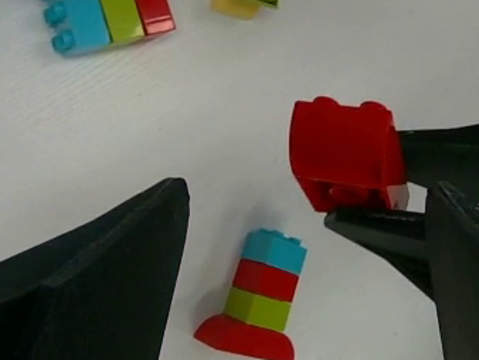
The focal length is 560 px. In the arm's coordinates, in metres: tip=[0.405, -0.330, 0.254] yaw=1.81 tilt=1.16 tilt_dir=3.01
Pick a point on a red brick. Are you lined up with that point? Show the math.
Red brick: pixel (343, 152)
Where the gripper would land if it went straight down: (66, 200)
Error right in the picture ≈ 0.021 m
Error up in the picture ≈ 0.012 m
Picture right, in the arm's axes = (cos(yaw), sin(yaw)) = (cos(1.81), sin(1.81)) = (-0.237, 0.972)
Picture up, in the arm's axes = (-sin(yaw), cos(yaw)) = (-0.972, -0.237)
Move = error right × picture right + error up × picture up = 0.021 × (-0.237, 0.972) + 0.012 × (-0.972, -0.237) = (-0.017, 0.018) m
New position = tip + move = (0.405, -0.330) + (-0.017, 0.018) = (0.388, -0.312) m
Length of the move = √((-0.017)² + 0.018²) = 0.025 m
Lined up (within 0.02 m)? 0.025 ≥ 0.02, so no
